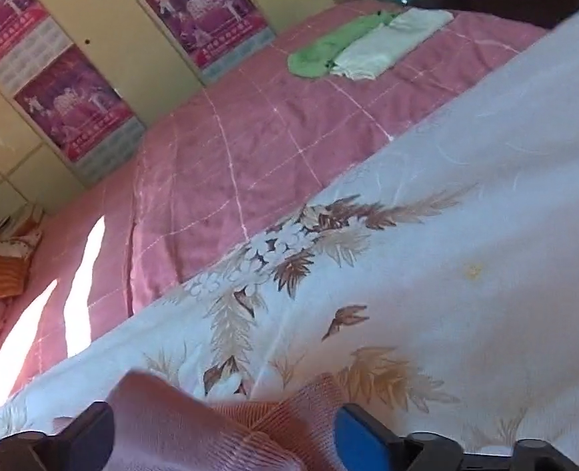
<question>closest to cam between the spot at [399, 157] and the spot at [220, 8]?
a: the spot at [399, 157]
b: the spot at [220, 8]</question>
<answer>a</answer>
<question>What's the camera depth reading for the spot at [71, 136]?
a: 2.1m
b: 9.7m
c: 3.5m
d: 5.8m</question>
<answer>a</answer>
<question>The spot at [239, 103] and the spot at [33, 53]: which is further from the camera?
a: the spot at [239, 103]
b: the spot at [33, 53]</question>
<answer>b</answer>
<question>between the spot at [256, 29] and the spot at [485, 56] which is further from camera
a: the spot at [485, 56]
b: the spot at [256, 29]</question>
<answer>b</answer>
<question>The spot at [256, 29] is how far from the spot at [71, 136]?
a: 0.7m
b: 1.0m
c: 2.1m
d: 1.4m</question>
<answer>b</answer>
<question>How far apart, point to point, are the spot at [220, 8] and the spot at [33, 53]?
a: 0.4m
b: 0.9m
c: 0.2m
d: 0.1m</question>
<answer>b</answer>
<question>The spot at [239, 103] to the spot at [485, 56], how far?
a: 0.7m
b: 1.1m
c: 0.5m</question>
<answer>a</answer>
